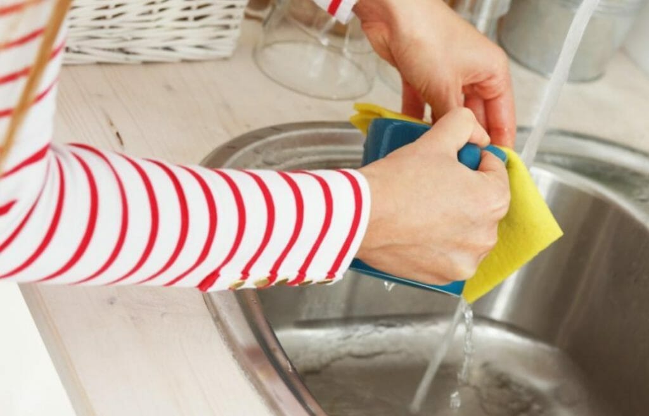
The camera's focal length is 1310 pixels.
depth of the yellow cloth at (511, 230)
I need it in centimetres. It's about 80.4 cm away.
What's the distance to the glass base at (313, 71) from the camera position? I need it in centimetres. The camera is 103.0 cm from the glass base at (313, 71).
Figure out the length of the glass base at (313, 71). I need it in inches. Roughly 3.8 in.
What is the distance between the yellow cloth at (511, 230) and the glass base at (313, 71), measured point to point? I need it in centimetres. 28.5 cm
